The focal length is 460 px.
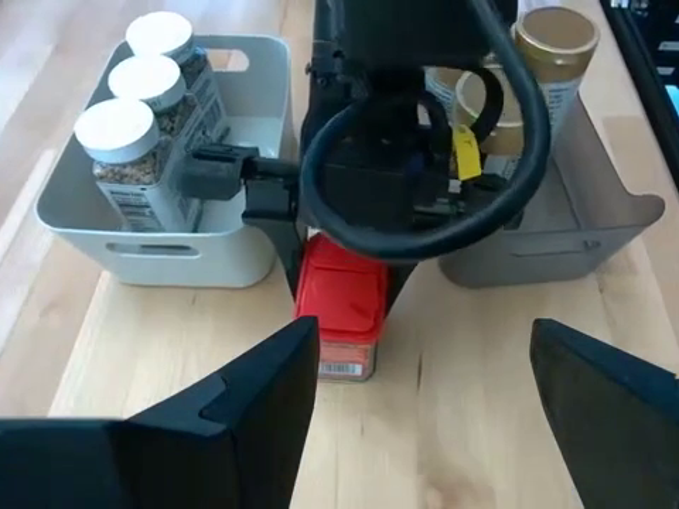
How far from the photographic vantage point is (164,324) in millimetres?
338

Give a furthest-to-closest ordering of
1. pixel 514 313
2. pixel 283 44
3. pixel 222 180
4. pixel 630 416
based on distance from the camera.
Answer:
pixel 283 44, pixel 514 313, pixel 222 180, pixel 630 416

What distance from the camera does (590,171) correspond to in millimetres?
378

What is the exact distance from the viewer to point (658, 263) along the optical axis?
34.9 cm

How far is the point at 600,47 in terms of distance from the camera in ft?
1.636

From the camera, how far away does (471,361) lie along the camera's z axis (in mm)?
314

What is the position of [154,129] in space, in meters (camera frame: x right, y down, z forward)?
(-0.112, -0.076, 0.288)

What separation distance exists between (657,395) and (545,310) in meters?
0.290

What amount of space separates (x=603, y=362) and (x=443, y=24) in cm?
11.2

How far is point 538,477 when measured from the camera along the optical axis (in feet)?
0.899

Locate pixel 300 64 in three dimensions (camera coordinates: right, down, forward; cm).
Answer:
(-4.0, -20.2, 49.1)

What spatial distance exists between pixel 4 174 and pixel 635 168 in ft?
1.854

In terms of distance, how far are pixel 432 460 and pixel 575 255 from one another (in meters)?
0.164

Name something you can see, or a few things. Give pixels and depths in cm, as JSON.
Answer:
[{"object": "worktop", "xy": [44, 355], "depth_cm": 32.9}, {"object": "red packet", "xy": [341, 303], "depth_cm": 24.2}]

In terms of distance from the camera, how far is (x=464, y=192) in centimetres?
21.7

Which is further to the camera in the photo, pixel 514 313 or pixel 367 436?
pixel 514 313

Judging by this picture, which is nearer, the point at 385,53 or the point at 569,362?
the point at 569,362

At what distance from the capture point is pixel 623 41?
0.497m
